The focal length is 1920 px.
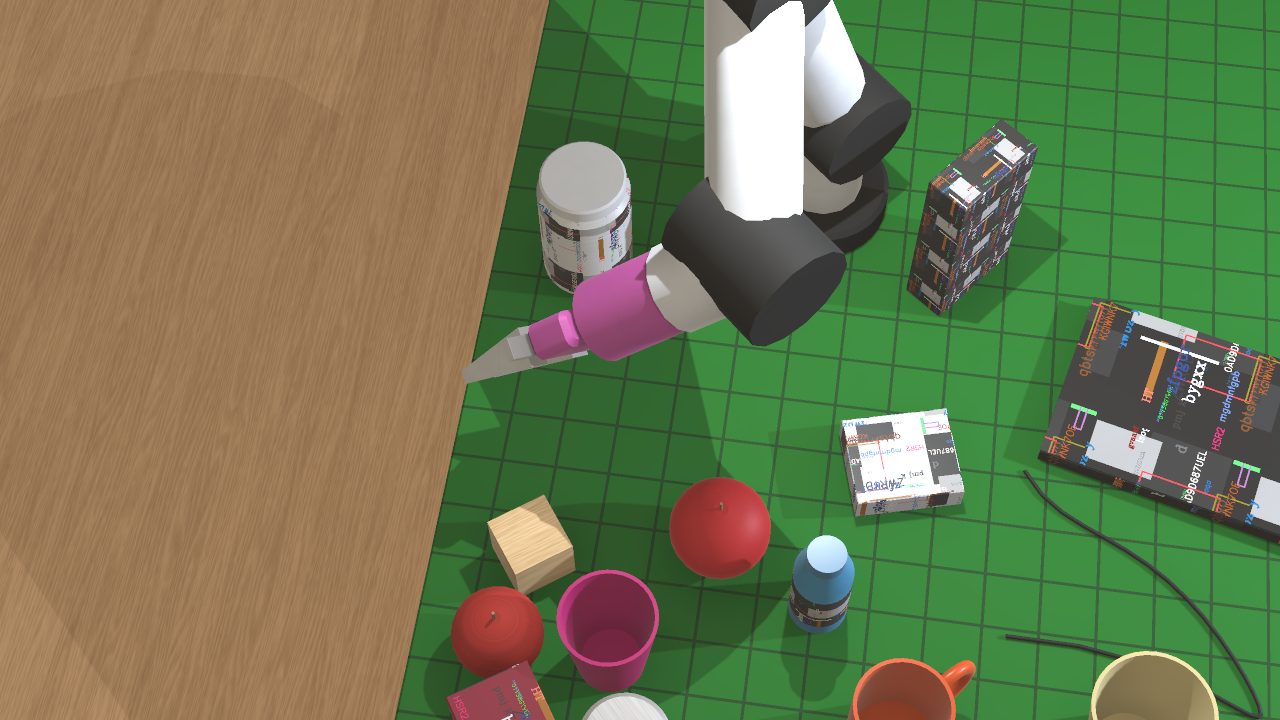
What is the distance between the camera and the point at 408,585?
2432 mm

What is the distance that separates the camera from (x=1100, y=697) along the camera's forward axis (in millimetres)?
1414

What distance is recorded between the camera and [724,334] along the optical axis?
163.1 cm

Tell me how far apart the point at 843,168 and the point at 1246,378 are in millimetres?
379

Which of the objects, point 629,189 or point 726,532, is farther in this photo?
point 629,189

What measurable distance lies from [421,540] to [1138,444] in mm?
1143

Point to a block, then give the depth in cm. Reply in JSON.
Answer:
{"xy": [532, 545], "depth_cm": 148.8}

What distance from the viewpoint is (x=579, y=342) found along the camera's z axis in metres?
1.407

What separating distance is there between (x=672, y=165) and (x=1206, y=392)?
0.499 m

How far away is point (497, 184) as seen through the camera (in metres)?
2.718

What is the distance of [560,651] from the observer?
1499mm

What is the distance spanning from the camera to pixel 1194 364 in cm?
159.4

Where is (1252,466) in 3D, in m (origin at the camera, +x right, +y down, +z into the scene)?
(0.494, 0.086, 1.550)

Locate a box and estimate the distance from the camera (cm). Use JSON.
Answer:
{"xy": [970, 216], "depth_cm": 150.8}

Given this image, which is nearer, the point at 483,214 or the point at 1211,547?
the point at 1211,547

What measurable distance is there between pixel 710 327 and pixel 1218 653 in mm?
487

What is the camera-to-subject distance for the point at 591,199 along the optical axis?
1540 millimetres

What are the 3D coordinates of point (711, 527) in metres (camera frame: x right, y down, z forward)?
(0.055, 0.128, 1.470)

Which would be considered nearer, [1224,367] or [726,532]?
[726,532]
